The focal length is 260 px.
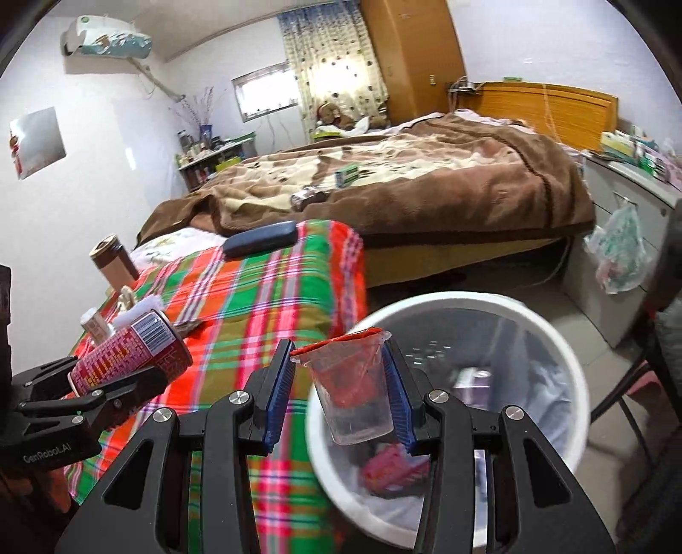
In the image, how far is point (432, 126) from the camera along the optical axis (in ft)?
4.652

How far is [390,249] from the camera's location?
66.3 cm

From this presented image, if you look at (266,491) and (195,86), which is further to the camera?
(195,86)

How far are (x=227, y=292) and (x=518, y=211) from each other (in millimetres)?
743

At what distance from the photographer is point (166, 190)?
6.052 feet

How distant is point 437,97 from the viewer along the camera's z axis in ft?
5.029

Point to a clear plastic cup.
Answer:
(352, 392)

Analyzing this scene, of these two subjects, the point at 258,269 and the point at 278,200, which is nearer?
the point at 258,269

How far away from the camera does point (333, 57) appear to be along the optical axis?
73.10 inches

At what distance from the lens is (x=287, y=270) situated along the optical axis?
1.206ft

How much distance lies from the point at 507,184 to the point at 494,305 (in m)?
0.599

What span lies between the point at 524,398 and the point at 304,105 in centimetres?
271.0

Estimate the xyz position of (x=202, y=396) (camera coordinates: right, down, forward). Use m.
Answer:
(-0.133, 0.115, 0.225)

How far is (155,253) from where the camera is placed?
2.344 ft

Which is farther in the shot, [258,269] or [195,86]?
[195,86]

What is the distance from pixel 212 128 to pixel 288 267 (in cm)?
271.3

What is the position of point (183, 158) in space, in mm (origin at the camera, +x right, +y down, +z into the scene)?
(-1448, -1202, 2021)

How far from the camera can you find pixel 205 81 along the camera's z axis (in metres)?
1.862
